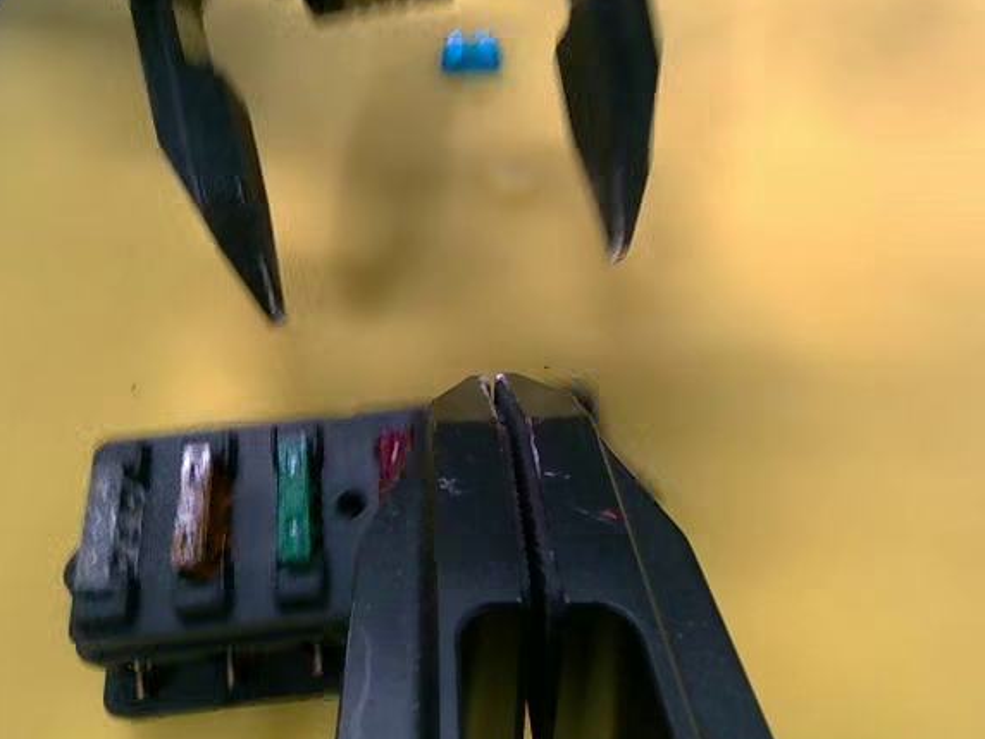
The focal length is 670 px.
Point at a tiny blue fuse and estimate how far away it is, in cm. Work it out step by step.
Position in the image: (469, 54)
Edges: (441, 53), (500, 53)
Span in pixels = 500 - 441 = 59 px
True span ≈ 1.8 cm
Depth = focal length × true span / span in pixels = 670 × 1.8 / 59 = 20.4 cm
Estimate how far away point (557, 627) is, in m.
0.059
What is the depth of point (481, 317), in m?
0.164
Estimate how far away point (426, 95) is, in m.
0.206
